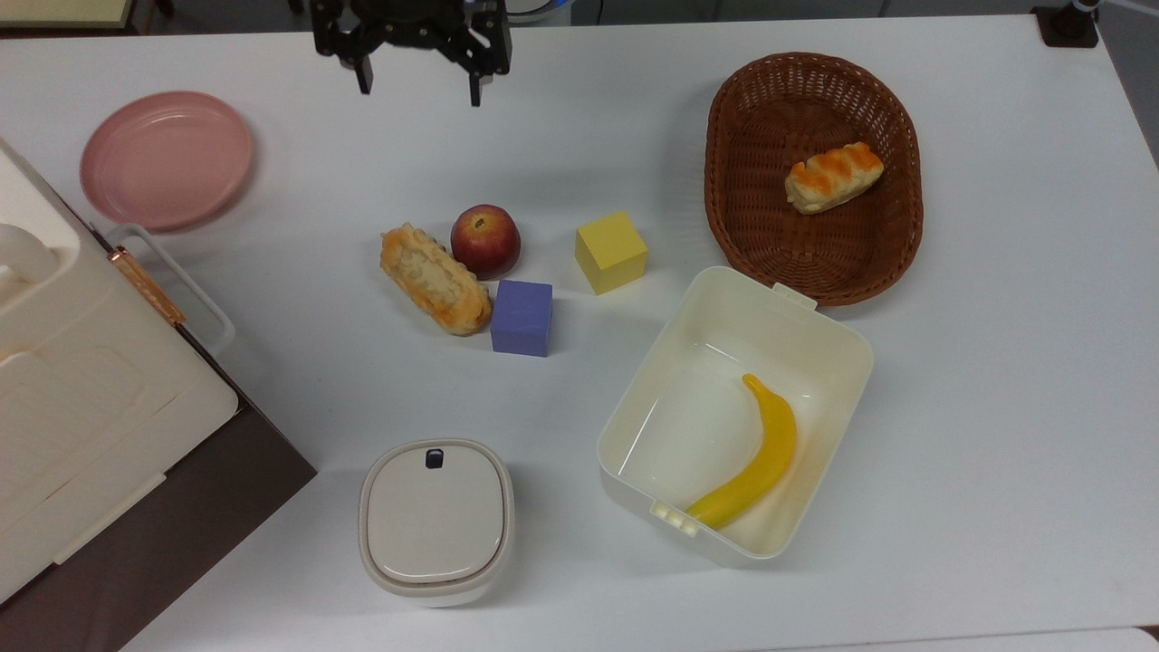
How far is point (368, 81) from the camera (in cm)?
68.4
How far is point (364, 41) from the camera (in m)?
0.618
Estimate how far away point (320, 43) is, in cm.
63.0
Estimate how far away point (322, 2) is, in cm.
59.4
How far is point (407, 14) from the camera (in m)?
0.565
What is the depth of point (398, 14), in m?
0.565
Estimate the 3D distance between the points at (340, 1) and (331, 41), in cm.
3.7
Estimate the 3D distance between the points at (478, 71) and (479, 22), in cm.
4.6
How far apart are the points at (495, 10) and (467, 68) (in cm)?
5.8
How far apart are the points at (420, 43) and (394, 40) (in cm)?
2.0
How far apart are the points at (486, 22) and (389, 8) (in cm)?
7.3
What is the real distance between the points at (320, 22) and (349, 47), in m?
0.030
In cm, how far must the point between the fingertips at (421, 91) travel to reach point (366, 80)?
4.6
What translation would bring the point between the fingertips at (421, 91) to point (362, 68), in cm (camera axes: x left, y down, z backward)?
4.2, -0.9, 3.1
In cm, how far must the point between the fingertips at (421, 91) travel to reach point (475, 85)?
5.7
